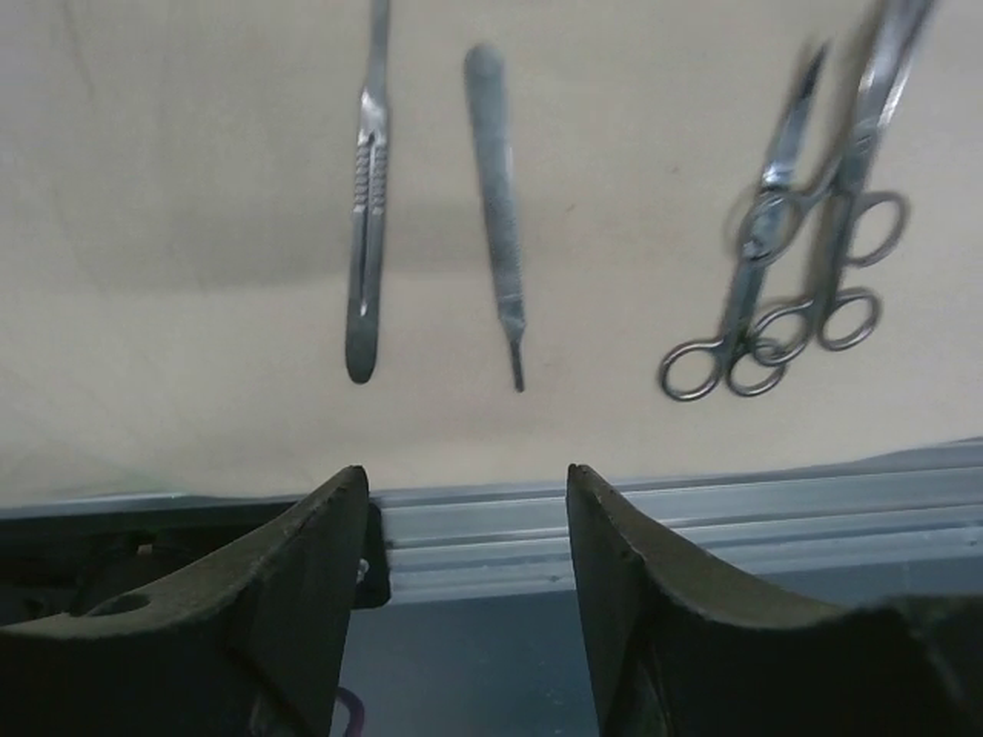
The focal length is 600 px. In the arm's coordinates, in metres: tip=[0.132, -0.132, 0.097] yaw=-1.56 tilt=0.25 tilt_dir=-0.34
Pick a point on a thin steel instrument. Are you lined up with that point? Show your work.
Thin steel instrument: at (483, 62)
Spot straight below the gripper: (455, 305)
Gap right in the picture ~ 0.011 m
Gap up in the picture ~ 0.081 m
Picture right, in the arm's axes = (cos(yaw), sin(yaw)) = (cos(-1.56), sin(-1.56)) = (0.011, -1.000)
Picture up, in the arm's axes = (-sin(yaw), cos(yaw)) = (1.000, 0.011)
Move = gap right * picture right + gap up * picture up = 0.011 * (0.011, -1.000) + 0.081 * (1.000, 0.011) = (0.081, -0.010) m
New position = tip + move = (0.132, -0.132) + (0.081, -0.010) = (0.213, -0.142) m
Length of the move = sqrt(0.081**2 + (-0.010)**2) = 0.082 m
Lined up (within 0.02 m)? 0.082 >= 0.02, so no
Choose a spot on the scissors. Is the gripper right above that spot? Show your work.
Scissors: at (762, 244)
Spot straight below the gripper: (455, 305)
Gap right in the picture ~ 0.112 m
Gap up in the picture ~ 0.022 m
Picture right, in the arm's axes = (cos(yaw), sin(yaw)) = (cos(-1.56), sin(-1.56)) = (0.011, -1.000)
Picture up, in the arm's axes = (-sin(yaw), cos(yaw)) = (1.000, 0.011)
Move = gap right * picture right + gap up * picture up = 0.112 * (0.011, -1.000) + 0.022 * (1.000, 0.011) = (0.023, -0.112) m
New position = tip + move = (0.132, -0.132) + (0.023, -0.112) = (0.155, -0.244) m
Length of the move = sqrt(0.023**2 + (-0.112)**2) = 0.114 m
Lined up (within 0.02 m)? 0.114 >= 0.02, so no
